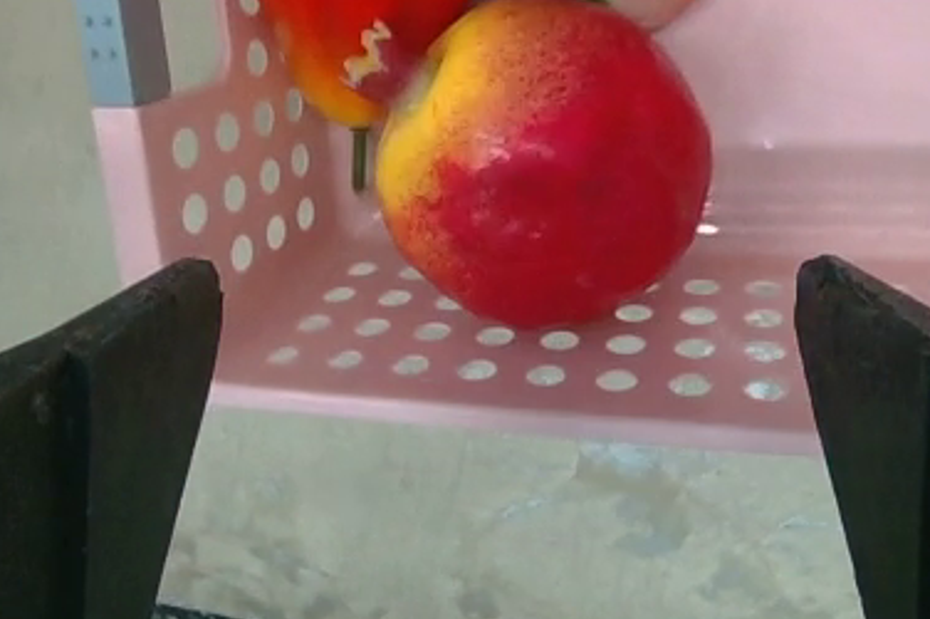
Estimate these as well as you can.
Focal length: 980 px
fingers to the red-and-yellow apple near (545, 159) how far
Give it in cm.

4.0 centimeters.

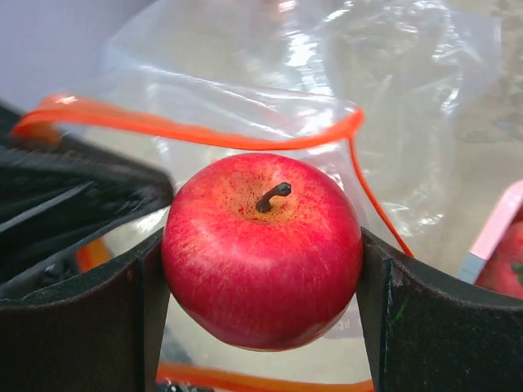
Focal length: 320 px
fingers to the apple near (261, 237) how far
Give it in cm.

4.6 centimeters.

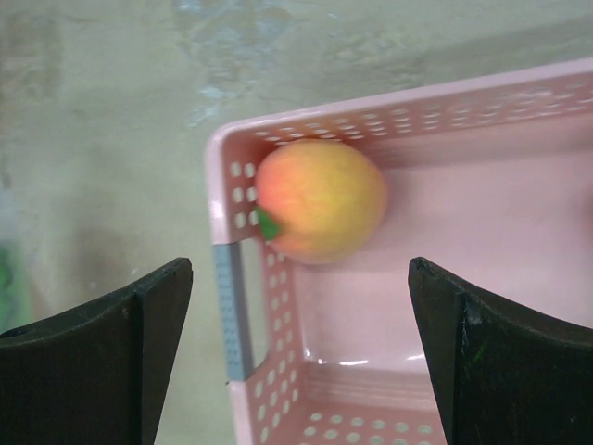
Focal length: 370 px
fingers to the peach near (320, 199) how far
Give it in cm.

5.0 centimeters.

